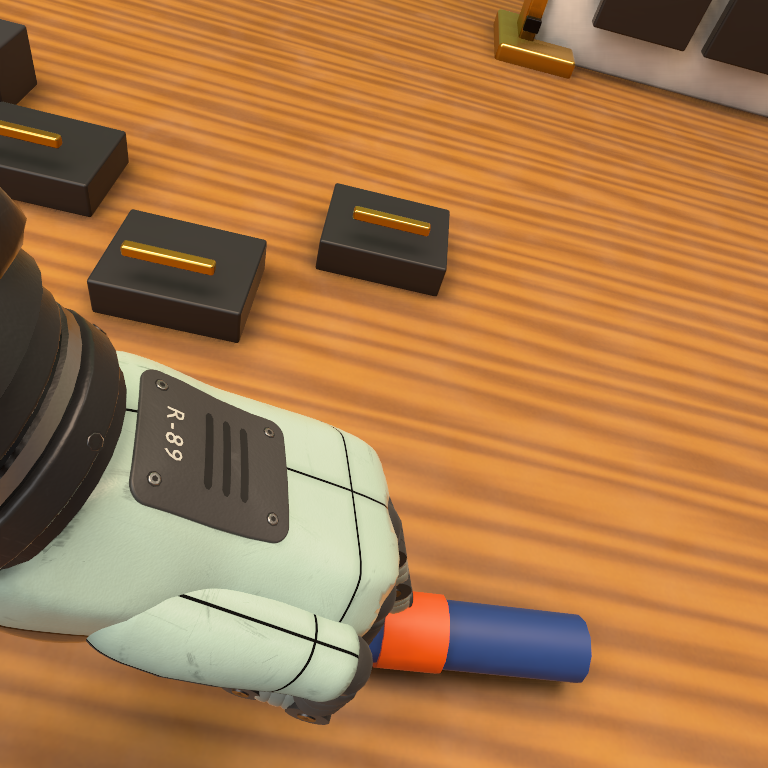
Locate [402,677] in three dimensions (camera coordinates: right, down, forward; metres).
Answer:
(0.009, 0.141, 0.311)

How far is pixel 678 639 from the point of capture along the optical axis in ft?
1.163

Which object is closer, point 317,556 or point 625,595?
point 317,556

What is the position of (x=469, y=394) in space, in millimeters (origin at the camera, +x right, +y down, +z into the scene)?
(58, 7, 438)

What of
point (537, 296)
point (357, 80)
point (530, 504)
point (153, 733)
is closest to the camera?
point (153, 733)

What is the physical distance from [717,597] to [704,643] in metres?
0.033

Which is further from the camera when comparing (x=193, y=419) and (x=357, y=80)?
(x=357, y=80)

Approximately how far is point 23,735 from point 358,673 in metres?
0.192

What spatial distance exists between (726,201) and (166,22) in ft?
2.060

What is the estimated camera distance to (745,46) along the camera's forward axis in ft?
2.549

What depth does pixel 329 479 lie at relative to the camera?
6.76 inches

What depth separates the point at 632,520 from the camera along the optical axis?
0.399 metres

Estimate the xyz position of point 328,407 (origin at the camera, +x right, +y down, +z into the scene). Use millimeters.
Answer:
(-35, 15, 406)

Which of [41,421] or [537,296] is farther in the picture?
[537,296]

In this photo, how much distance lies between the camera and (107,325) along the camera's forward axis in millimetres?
411

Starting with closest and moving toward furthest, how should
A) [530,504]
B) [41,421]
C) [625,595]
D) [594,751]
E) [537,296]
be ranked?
[41,421] → [594,751] → [625,595] → [530,504] → [537,296]

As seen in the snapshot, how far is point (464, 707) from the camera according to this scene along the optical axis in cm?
30.8

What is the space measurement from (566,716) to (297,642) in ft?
0.741

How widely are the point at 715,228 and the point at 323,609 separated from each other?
25.28 inches

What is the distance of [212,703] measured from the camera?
0.287 metres

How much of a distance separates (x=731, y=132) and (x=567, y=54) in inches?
9.02

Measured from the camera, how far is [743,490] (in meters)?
0.434

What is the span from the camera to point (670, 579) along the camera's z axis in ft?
1.239
